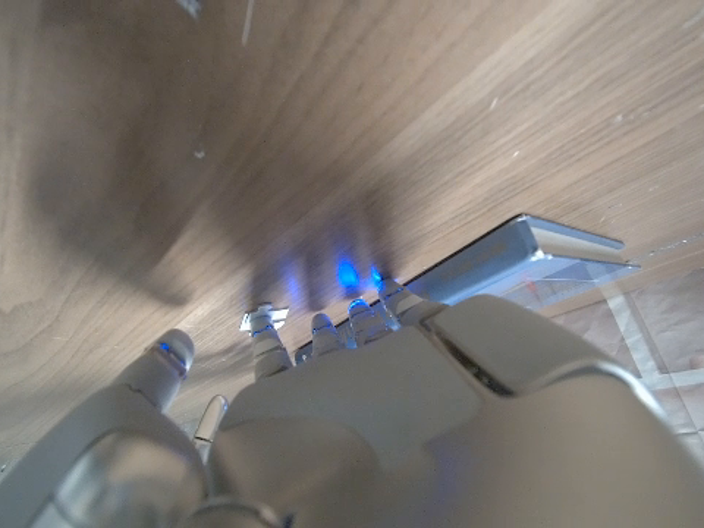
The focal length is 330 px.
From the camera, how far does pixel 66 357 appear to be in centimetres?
18.9

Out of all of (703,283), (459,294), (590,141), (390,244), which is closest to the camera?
(590,141)

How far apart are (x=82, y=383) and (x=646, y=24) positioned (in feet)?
1.182

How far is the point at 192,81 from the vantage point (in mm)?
68

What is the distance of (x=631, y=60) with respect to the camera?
9.9cm

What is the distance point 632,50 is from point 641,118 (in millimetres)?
39

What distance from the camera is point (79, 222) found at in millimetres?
94

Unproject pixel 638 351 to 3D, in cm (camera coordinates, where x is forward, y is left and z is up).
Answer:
(53.0, -42.0, -12.0)

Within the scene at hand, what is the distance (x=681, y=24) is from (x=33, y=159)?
0.533 feet

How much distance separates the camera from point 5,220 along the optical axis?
0.085m

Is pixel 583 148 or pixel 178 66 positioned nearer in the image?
pixel 178 66

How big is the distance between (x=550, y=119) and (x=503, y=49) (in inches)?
1.55

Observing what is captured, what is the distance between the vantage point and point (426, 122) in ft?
0.320

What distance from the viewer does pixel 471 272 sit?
19.1 cm

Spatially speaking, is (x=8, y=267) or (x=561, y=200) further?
(x=561, y=200)

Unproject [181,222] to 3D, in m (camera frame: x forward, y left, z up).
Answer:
(0.106, 0.058, 0.013)

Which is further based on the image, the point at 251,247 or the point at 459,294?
the point at 459,294

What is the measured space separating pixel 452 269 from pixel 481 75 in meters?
0.122

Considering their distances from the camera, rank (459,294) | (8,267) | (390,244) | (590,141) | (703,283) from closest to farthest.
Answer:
(8,267)
(590,141)
(390,244)
(459,294)
(703,283)

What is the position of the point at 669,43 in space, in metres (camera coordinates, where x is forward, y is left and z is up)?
(0.097, -0.083, 0.053)

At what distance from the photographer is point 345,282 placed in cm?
19.4

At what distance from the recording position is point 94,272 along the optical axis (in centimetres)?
11.8

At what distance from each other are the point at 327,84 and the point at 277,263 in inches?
3.43
